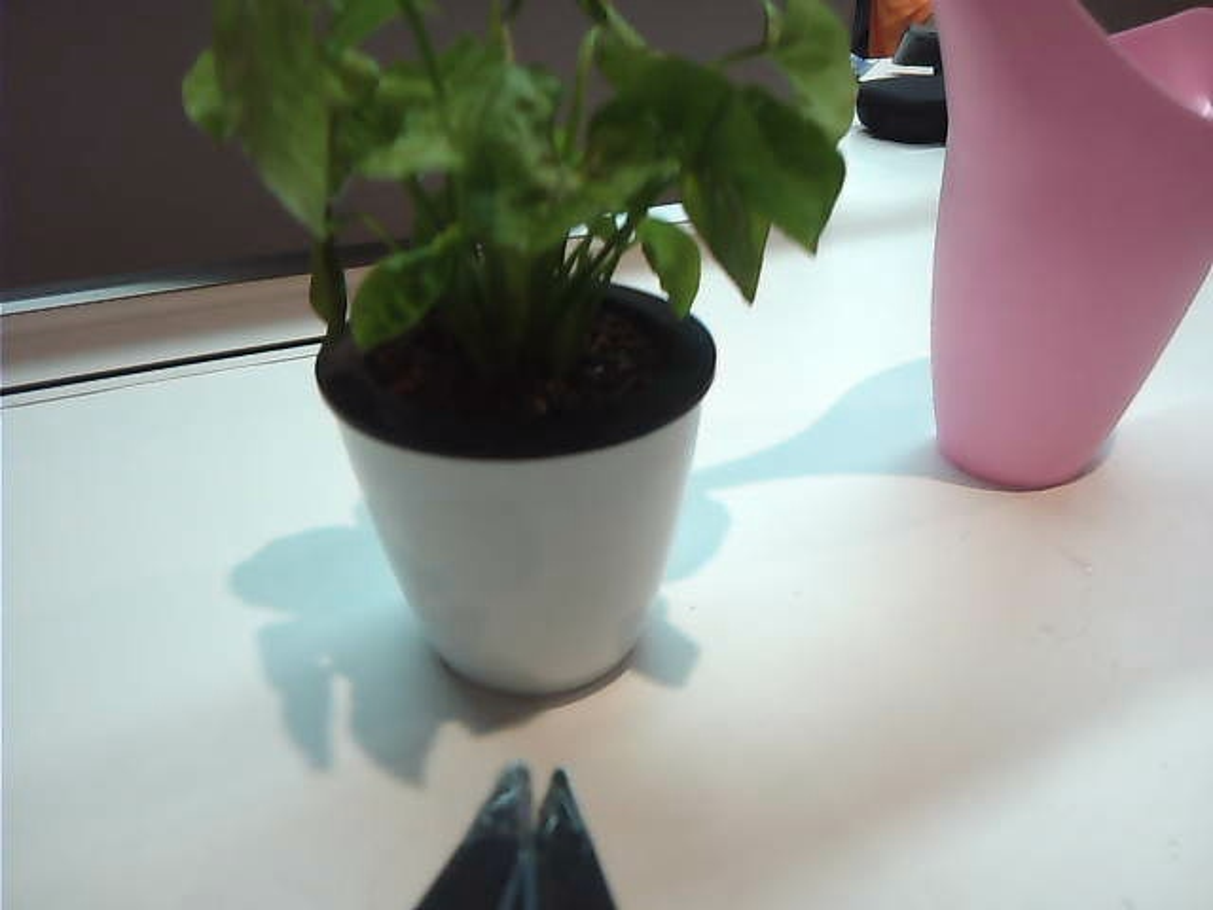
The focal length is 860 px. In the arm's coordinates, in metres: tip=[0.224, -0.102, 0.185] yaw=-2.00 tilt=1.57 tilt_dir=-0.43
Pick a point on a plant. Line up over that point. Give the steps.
Plant: pixel (503, 162)
Going straight down, the gripper lands: below the image
Error right in the image ~ -0.020 m
Error up in the image ~ 0.155 m
Image right, in the arm's axes = (cos(yaw), sin(yaw)) = (cos(-2.00), sin(-2.00)) = (-0.416, -0.909)
Image up, in the arm's axes = (-sin(yaw), cos(yaw)) = (0.909, -0.416)
Move = error right * image right + error up * image up = -0.020 * (-0.416, -0.909) + 0.155 * (0.909, -0.416) = (0.149, -0.046) m
New position = tip + move = (0.224, -0.102) + (0.149, -0.046) = (0.373, -0.148) m
Length of the move = sqrt(0.149**2 + (-0.046)**2) = 0.156 m
Lined up before moving (within 0.02 m)? 0.156 >= 0.02, so no
